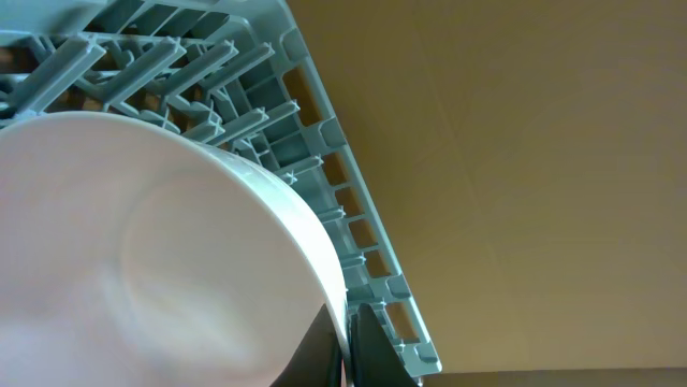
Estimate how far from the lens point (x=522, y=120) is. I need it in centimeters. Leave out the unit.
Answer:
44
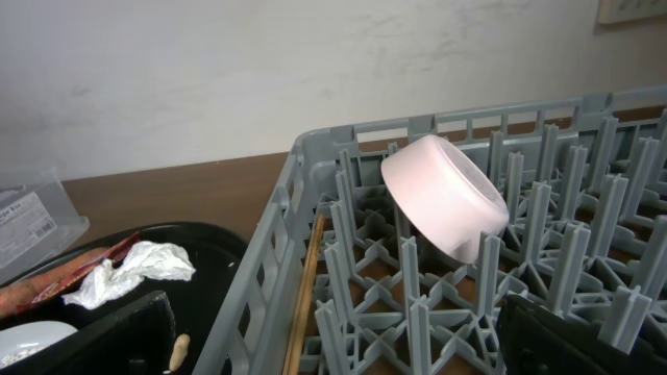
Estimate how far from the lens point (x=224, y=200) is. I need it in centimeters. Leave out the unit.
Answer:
53
